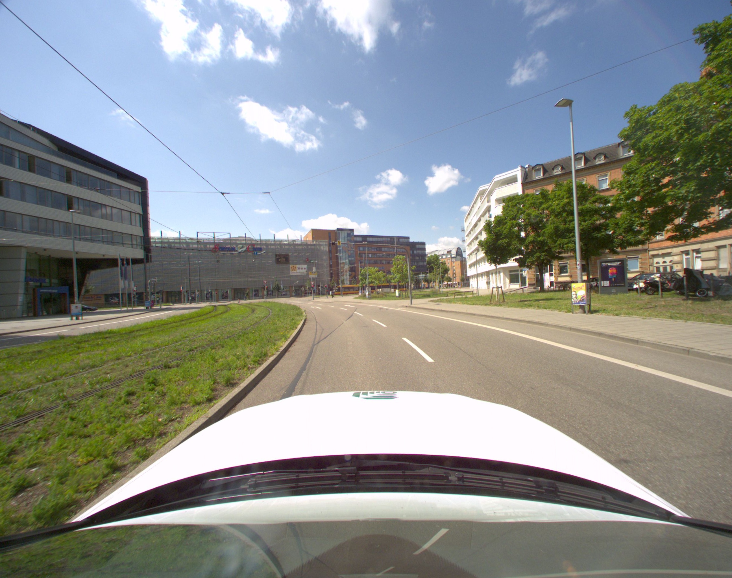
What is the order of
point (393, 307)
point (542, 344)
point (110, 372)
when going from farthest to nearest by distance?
point (393, 307)
point (542, 344)
point (110, 372)

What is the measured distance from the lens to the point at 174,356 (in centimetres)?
674

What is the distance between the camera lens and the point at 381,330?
416 inches

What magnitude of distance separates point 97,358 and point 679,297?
23.0m

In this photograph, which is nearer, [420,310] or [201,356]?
[201,356]

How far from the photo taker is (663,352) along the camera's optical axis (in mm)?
5717

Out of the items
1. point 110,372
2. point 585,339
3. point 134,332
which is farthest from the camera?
point 134,332

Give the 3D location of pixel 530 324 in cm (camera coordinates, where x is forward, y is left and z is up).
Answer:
(1049, -609, -139)

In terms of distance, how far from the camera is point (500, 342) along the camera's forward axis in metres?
7.39

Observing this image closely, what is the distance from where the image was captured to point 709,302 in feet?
36.2

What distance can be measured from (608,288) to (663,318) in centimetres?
1170

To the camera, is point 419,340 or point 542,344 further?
point 419,340

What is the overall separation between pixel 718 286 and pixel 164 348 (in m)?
23.2

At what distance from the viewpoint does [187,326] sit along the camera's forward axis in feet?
46.1

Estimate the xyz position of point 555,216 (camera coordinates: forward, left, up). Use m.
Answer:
(21.49, -14.47, 5.51)

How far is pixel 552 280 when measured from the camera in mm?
40200

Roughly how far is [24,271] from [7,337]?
95.6 feet

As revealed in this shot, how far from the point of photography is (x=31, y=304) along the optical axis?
4025 cm

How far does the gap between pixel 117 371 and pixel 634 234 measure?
85.7 feet

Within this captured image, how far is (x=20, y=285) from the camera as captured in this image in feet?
104

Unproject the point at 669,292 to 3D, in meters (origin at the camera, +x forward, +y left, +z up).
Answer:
(16.15, -17.58, -0.29)

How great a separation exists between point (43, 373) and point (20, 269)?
43.0 meters

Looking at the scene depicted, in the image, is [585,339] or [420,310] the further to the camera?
[420,310]
